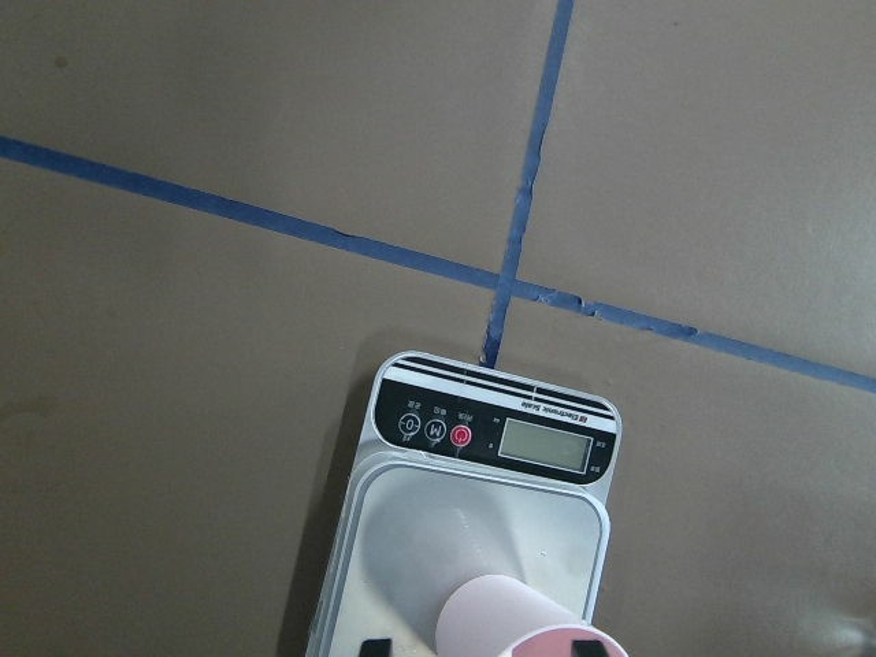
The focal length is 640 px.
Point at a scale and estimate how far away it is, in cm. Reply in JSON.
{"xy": [482, 472], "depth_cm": 34.1}
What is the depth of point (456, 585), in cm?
33.2
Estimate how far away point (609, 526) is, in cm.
35.4
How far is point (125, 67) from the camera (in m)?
0.32
